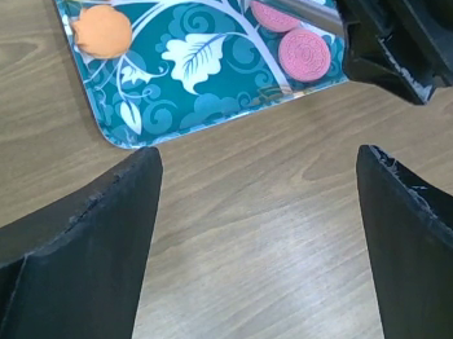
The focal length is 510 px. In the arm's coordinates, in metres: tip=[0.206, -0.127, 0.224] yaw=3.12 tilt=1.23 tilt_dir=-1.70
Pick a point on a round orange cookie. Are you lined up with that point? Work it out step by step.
Round orange cookie: pixel (101, 29)
Going straight down, the gripper lands at: (166, 223)
Gap right in the picture: about -0.055 m
Gap up in the picture: about 0.128 m
Picture right, in the arm's axes = (cos(yaw), sin(yaw)) = (cos(3.12), sin(3.12)) = (-1.000, 0.022)
Picture up, in the arm's axes = (-sin(yaw), cos(yaw)) = (-0.022, -1.000)
Move = gap right * picture right + gap up * picture up = -0.055 * (-1.000, 0.022) + 0.128 * (-0.022, -1.000) = (0.052, -0.129) m
New position = tip + move = (0.206, -0.127) + (0.052, -0.129) = (0.258, -0.256) m
Distance to move = sqrt(0.052^2 + (-0.129)^2) = 0.139 m
Lined up (within 0.02 m)? 0.139 >= 0.02, so no
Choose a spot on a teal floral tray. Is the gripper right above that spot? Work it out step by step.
Teal floral tray: pixel (199, 67)
Going straight down, the gripper lands at: (166, 223)
Gap right in the picture: about 0.018 m
Gap up in the picture: about 0.113 m
Picture right, in the arm's axes = (cos(yaw), sin(yaw)) = (cos(3.12), sin(3.12)) = (-1.000, 0.022)
Picture up, in the arm's axes = (-sin(yaw), cos(yaw)) = (-0.022, -1.000)
Move = gap right * picture right + gap up * picture up = 0.018 * (-1.000, 0.022) + 0.113 * (-0.022, -1.000) = (-0.020, -0.113) m
New position = tip + move = (0.206, -0.127) + (-0.020, -0.113) = (0.186, -0.240) m
Distance to move = sqrt((-0.020)^2 + (-0.113)^2) = 0.115 m
Lined up (within 0.02 m)? 0.115 >= 0.02, so no
